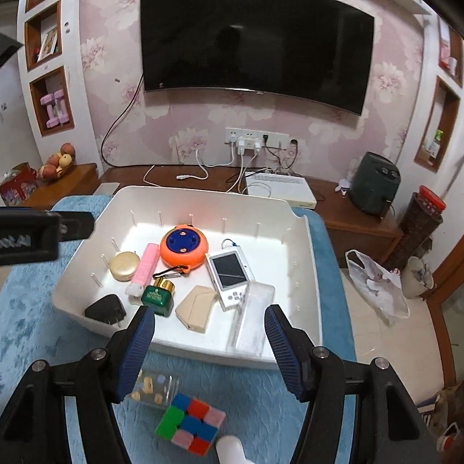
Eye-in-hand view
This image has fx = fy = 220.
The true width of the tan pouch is 0.042 metres.
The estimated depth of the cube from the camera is 0.162 metres.
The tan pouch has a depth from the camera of 0.274 metres.
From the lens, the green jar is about 0.276 metres away.
